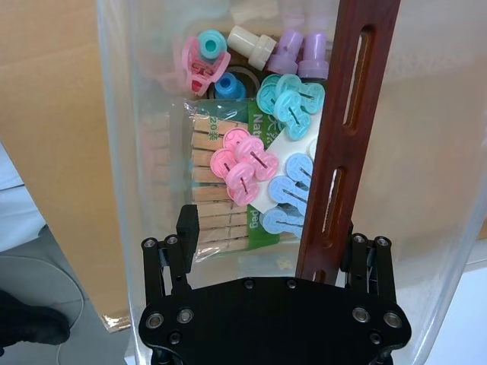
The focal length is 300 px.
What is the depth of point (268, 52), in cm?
24.9
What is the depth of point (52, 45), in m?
0.250
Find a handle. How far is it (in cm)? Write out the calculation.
Position in the image: (338, 137)
Edges: (319, 132), (368, 143)
Span in pixels = sqrt((368 - 319)^2 + (143 - 132)^2) = 50 px
Real span ≈ 2.0 cm
Distance from the camera = focal length * real span / span in pixels = 300 * 2.0 / 50 = 12.0 cm
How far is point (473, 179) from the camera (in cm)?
33.9
